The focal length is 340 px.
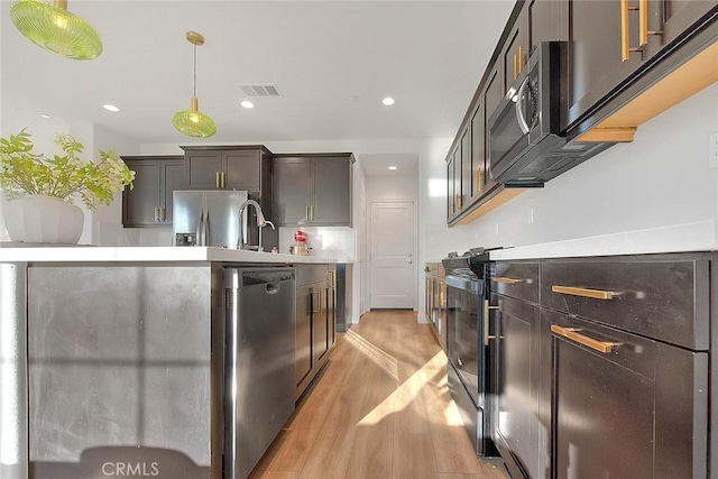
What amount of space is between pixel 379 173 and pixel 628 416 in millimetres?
6104

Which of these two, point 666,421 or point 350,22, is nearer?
point 666,421

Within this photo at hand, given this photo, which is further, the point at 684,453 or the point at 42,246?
the point at 42,246

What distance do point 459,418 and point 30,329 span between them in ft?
6.62

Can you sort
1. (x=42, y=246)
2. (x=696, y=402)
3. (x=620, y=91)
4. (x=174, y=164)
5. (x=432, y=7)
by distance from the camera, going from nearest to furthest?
(x=696, y=402), (x=620, y=91), (x=42, y=246), (x=432, y=7), (x=174, y=164)

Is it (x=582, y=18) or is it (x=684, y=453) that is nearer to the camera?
(x=684, y=453)

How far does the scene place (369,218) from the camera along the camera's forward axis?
6789 millimetres

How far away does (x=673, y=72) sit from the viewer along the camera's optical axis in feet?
3.00

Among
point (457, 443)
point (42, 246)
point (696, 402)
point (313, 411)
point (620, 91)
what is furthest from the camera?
point (313, 411)

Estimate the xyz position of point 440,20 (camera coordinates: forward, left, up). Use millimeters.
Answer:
(2666, -637, 1713)

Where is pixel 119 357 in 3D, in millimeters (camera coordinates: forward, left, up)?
(1103, 775, -381)

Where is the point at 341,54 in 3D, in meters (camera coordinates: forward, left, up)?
(3.11, 0.16, 1.69)

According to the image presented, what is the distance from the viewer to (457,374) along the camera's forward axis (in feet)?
6.84

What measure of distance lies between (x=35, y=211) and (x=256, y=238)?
3519 millimetres

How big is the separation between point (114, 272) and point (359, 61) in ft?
9.46

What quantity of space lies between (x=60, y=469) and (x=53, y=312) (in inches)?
20.1

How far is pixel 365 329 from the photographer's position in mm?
4770

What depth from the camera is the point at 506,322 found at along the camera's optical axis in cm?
141

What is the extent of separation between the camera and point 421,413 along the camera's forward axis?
6.74 feet

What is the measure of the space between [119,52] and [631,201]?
4.03 metres

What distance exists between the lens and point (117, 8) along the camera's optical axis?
8.45ft

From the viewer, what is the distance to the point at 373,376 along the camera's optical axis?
2.72m

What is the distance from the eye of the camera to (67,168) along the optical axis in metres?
1.37
